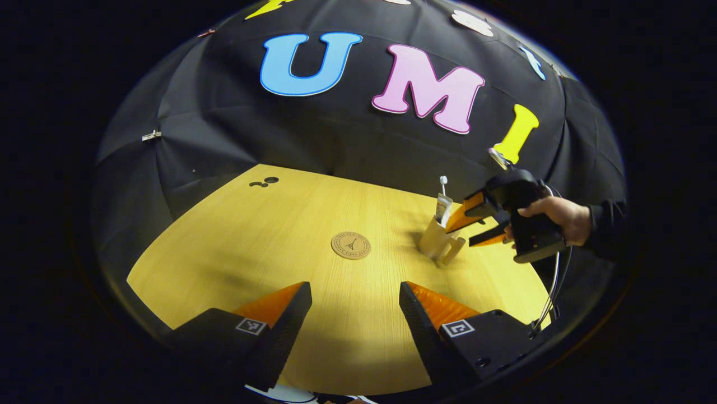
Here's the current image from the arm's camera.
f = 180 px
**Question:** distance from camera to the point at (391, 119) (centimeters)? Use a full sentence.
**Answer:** Relative to the camera, the point at (391, 119) sits at a depth of 50.8 cm.

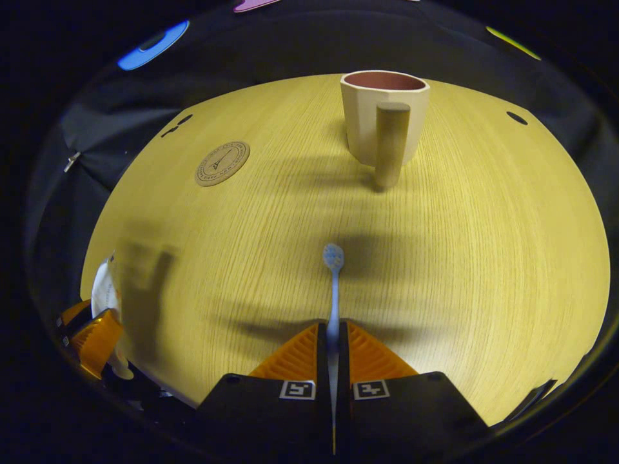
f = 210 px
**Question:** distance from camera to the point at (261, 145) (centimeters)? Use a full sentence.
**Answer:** Relative to the camera, the point at (261, 145) sits at a depth of 26.4 cm.

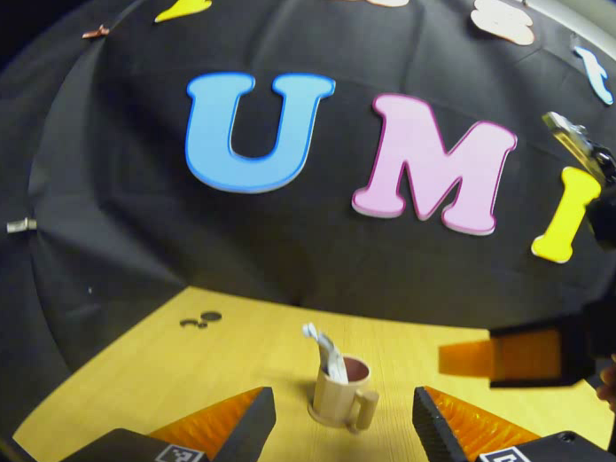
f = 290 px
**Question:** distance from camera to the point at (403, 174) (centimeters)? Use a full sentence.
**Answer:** Relative to the camera, the point at (403, 174) sits at a depth of 59.3 cm.

